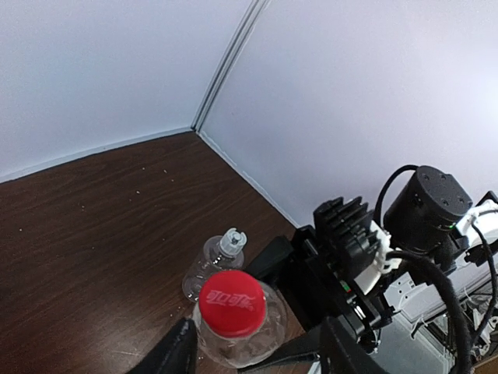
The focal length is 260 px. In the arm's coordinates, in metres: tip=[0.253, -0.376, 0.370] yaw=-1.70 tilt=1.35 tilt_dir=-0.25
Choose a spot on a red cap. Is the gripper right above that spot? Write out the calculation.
Red cap: pixel (232, 302)
Where the gripper would land: (246, 338)
Gap right in the picture ≈ -0.009 m
Gap up in the picture ≈ 0.013 m
Picture right, in the arm's axes = (cos(yaw), sin(yaw)) = (cos(-1.70), sin(-1.70)) = (-0.129, -0.992)
Picture up, in the arm's axes = (-sin(yaw), cos(yaw)) = (0.992, -0.129)
Move = gap right × picture right + gap up × picture up = -0.009 × (-0.129, -0.992) + 0.013 × (0.992, -0.129) = (0.014, 0.007) m
Goal = tip + move = (0.253, -0.376) + (0.014, 0.007) = (0.267, -0.369) m
Distance to move = √(0.014² + 0.007²) = 0.016 m
Lined up (within 0.02 m)? 0.016 < 0.02, so yes
